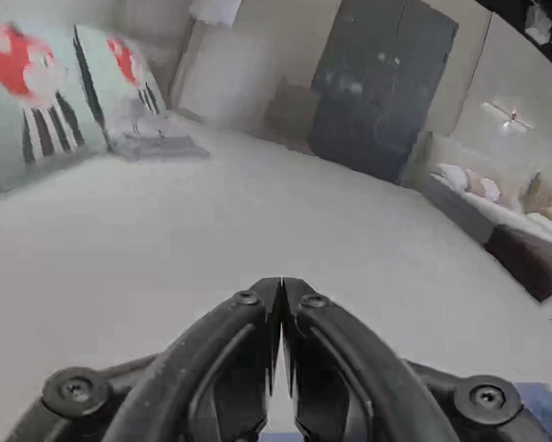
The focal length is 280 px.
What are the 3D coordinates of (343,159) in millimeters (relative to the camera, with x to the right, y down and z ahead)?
(755, -677, 3033)

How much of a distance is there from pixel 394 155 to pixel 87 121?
3128 mm

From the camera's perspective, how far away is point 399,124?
2.841m

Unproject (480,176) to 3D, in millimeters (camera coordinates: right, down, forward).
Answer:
(2415, -418, 2723)

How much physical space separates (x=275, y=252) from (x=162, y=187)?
298 millimetres

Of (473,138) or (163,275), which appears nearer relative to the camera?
(163,275)

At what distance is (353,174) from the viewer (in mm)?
1370

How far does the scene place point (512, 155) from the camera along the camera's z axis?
299.2 cm

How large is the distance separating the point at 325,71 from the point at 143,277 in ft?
9.183

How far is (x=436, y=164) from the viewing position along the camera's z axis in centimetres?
279.9

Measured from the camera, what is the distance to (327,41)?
7.911 ft

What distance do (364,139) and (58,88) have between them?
295.3 cm

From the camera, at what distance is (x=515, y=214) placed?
2.551m

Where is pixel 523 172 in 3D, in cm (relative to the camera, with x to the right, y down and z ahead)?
(373.1, -51.7, 312.7)

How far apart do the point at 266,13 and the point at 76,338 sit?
9.727 ft

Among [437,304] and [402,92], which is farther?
[402,92]

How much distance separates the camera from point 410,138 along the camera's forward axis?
2.918m

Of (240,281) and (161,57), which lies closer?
(240,281)

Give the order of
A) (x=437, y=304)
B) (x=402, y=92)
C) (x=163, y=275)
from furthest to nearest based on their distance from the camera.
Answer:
(x=402, y=92) > (x=437, y=304) > (x=163, y=275)

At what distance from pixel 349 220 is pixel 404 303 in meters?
0.341

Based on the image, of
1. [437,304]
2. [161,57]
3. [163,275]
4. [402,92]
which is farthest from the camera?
[402,92]

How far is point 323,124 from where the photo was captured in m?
2.837

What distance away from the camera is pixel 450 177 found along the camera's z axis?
2.620 m
